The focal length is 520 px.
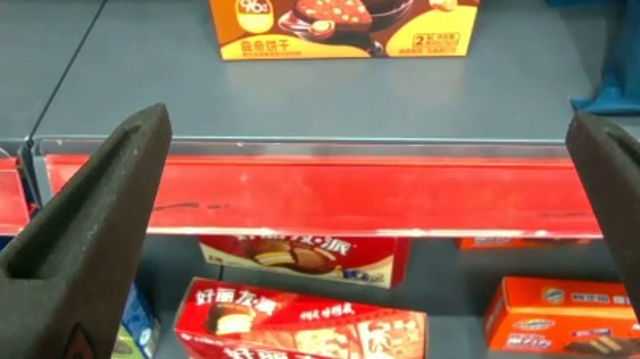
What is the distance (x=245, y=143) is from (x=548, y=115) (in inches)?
5.65

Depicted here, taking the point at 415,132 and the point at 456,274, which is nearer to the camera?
the point at 415,132

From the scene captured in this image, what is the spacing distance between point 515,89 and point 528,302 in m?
0.339

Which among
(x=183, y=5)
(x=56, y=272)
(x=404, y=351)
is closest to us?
(x=56, y=272)

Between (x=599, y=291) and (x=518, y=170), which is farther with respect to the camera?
(x=599, y=291)

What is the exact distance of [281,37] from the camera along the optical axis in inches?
10.13

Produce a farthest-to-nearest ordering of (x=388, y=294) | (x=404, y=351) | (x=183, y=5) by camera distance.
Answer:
(x=388, y=294)
(x=404, y=351)
(x=183, y=5)

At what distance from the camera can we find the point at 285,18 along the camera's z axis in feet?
0.814

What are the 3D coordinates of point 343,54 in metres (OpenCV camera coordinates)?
(0.013, -0.065, 0.267)

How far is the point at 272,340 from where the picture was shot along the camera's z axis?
50.0 centimetres

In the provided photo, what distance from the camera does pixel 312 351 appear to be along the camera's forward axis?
1.622 ft

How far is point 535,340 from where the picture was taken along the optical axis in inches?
22.22

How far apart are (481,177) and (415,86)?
56 millimetres

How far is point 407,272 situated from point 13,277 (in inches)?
23.14

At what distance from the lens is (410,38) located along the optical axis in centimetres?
25.7

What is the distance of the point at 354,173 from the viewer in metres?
0.239

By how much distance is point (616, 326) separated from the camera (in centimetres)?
52.5

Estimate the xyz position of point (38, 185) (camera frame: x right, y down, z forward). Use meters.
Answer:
(-0.137, 0.002, 0.259)

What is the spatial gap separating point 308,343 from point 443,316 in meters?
0.194

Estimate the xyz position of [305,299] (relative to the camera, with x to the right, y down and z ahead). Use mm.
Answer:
(-13, 116, 516)

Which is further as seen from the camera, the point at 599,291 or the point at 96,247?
the point at 599,291

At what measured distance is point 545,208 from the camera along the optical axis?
24.1 centimetres

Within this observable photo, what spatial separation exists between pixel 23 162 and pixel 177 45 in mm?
98
